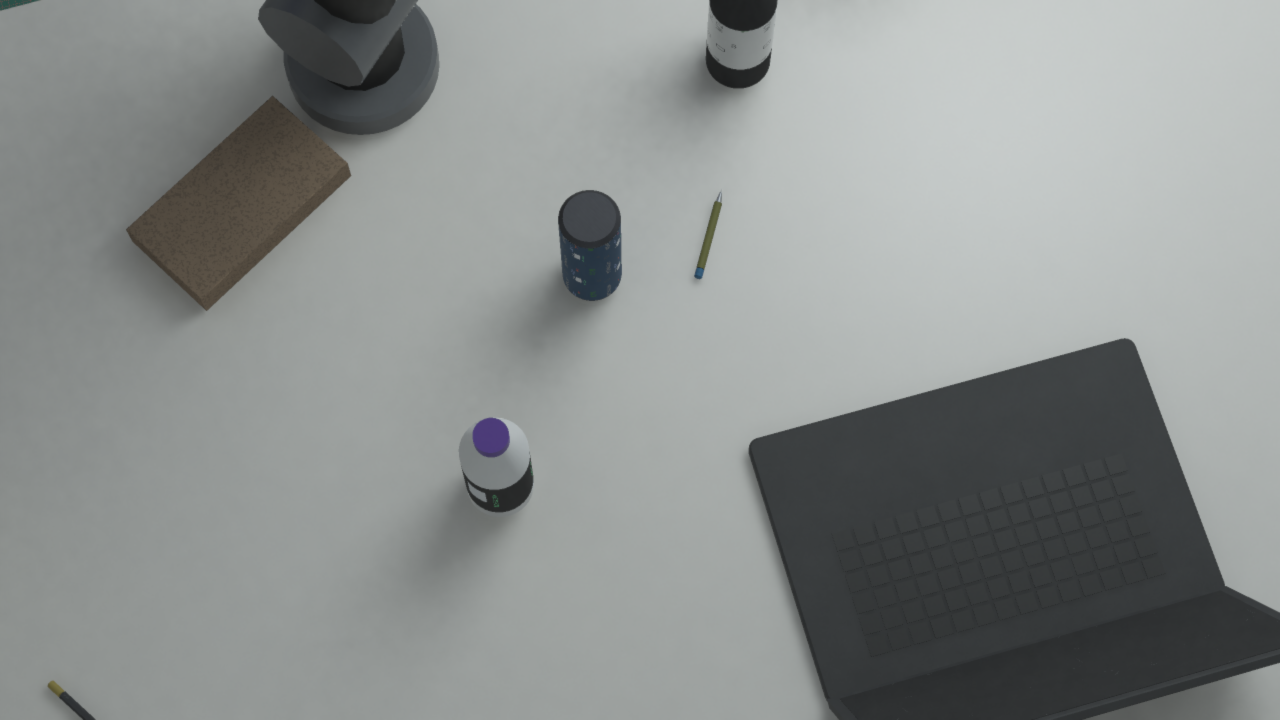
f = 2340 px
- the pen at [708, 237] distance from the box at [239, 202]: 42 cm
- depth reading for the bottle at [496, 466]: 191 cm
- the spot at pixel [1237, 587] to the can at [590, 244] straight line: 63 cm
